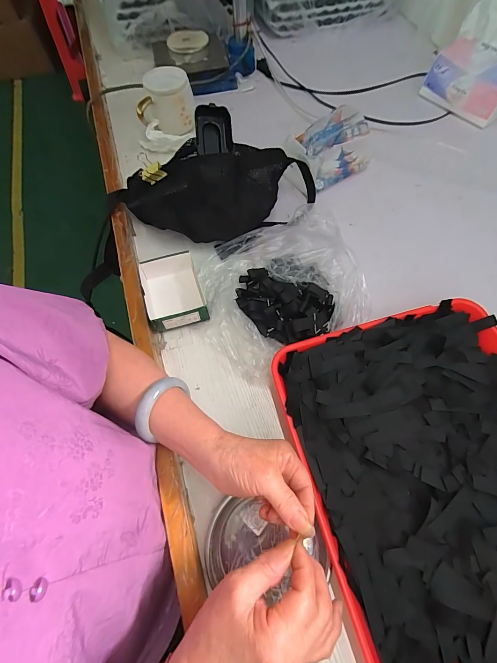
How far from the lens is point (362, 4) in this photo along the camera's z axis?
2.394 ft

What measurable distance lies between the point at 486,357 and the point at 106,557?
476mm

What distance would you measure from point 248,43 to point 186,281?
563 mm

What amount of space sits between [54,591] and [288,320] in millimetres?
349

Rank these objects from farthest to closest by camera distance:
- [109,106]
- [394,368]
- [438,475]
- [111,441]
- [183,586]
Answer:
[109,106] → [394,368] → [438,475] → [183,586] → [111,441]

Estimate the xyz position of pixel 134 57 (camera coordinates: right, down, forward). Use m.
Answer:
(-0.271, -0.651, 0.732)

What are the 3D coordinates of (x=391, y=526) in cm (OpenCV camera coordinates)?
(15.2, 20.8, 32.8)

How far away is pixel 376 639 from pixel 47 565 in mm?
308

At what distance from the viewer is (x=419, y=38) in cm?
74.1

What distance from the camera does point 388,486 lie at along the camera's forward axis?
341mm

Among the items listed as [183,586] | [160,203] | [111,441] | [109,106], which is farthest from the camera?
[109,106]

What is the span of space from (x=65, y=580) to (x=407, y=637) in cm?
31.6

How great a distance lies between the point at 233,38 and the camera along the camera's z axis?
2.156 ft

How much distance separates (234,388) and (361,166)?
1.523 ft

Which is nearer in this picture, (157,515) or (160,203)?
(157,515)

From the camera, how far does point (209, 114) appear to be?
0.436m

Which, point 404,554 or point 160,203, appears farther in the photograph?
point 160,203

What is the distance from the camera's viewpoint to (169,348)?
0.441 metres

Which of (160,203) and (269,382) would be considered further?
(160,203)

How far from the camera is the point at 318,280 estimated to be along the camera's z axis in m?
0.435

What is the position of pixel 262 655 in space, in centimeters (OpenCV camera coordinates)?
(0.9, 21.7, 20.7)

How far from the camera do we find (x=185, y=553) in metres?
0.317

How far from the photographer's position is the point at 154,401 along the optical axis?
32.5cm
